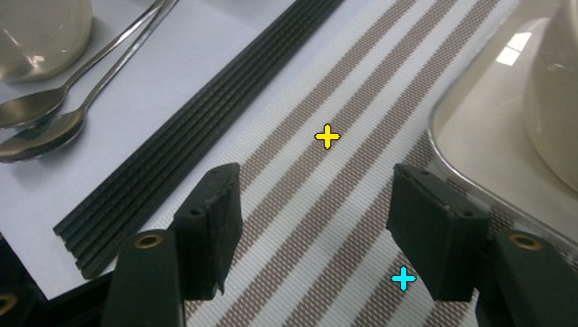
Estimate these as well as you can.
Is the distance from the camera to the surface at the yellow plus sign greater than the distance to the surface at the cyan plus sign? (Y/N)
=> Y
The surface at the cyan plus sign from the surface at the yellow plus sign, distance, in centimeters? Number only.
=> 8.1
